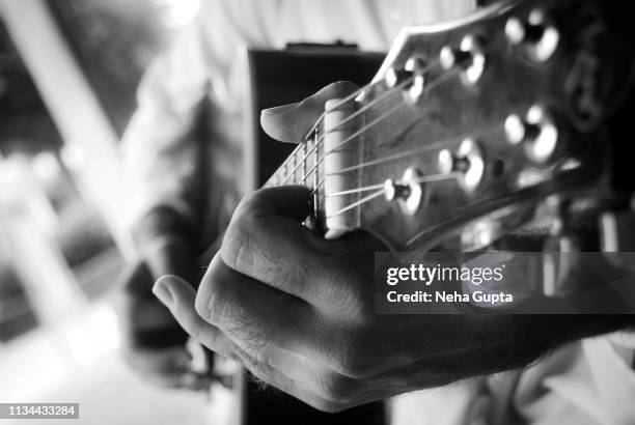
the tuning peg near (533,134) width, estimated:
14 mm
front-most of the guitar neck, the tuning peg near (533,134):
the tuning peg
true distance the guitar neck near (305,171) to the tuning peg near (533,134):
141 mm
